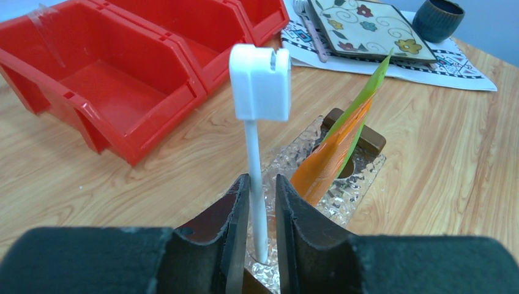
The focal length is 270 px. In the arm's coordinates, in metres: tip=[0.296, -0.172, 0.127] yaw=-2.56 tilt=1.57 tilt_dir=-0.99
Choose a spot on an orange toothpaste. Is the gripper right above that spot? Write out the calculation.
Orange toothpaste: at (327, 159)
Spot straight below the gripper: (261, 180)
Gap right in the picture: about 0.034 m
Gap up in the picture: about 0.006 m
Picture right, in the arm's axes = (cos(yaw), sin(yaw)) = (cos(-2.56), sin(-2.56)) = (-0.836, -0.549)
Picture up, in the arm's axes = (-sin(yaw), cos(yaw)) = (0.549, -0.836)
Move = gap right * picture right + gap up * picture up = 0.034 * (-0.836, -0.549) + 0.006 * (0.549, -0.836) = (-0.025, -0.024) m
Goal = tip + move = (0.296, -0.172) + (-0.025, -0.024) = (0.271, -0.196) m
Distance to move = sqrt((-0.025)^2 + (-0.024)^2) = 0.035 m
Lined up (within 0.02 m)? 0.035 >= 0.02, so no
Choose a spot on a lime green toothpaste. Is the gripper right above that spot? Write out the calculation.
Lime green toothpaste: at (367, 86)
Spot straight below the gripper: (261, 180)
Gap right in the picture: about 0.063 m
Gap up in the picture: about 0.056 m
Picture right, in the arm's axes = (cos(yaw), sin(yaw)) = (cos(-2.56), sin(-2.56)) = (-0.836, -0.549)
Picture up, in the arm's axes = (-sin(yaw), cos(yaw)) = (0.549, -0.836)
Move = gap right * picture right + gap up * picture up = 0.063 * (-0.836, -0.549) + 0.056 * (0.549, -0.836) = (-0.022, -0.081) m
Goal = tip + move = (0.296, -0.172) + (-0.022, -0.081) = (0.274, -0.253) m
Distance to move = sqrt((-0.022)^2 + (-0.081)^2) = 0.084 m
Lined up (within 0.02 m)? 0.084 >= 0.02, so no
